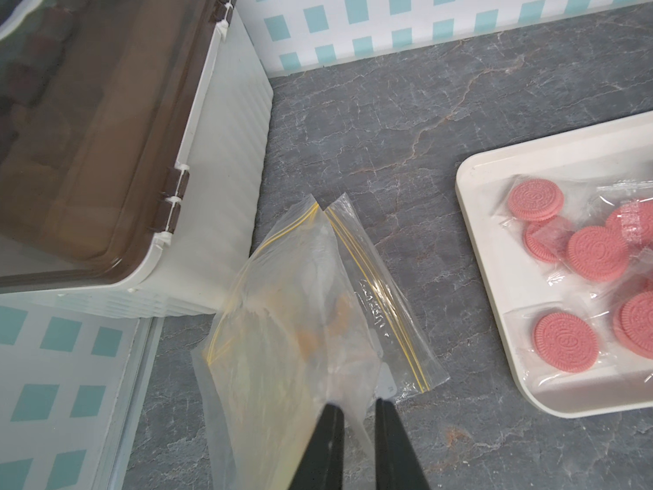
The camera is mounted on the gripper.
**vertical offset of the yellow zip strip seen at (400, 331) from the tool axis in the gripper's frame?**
The gripper should go 9.3 cm down.

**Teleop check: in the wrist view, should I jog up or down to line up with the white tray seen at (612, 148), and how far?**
4.5 cm up in the tool frame.

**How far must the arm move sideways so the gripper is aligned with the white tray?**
Looks like 25.5 cm to the right.

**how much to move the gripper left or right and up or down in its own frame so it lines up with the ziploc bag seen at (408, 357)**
It's 4.7 cm to the right and 10.5 cm down.

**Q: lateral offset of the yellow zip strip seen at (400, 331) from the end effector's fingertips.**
From here, 4.1 cm to the right.

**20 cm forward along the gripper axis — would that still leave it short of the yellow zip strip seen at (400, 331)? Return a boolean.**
False

